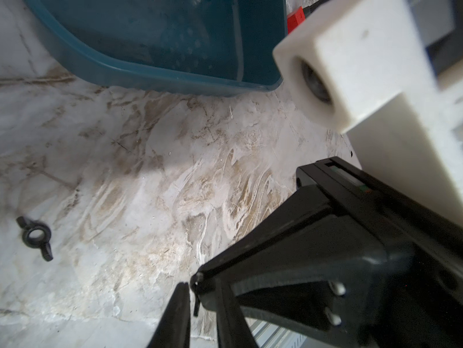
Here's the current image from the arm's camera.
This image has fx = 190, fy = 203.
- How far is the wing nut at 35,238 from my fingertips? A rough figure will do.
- 5 in
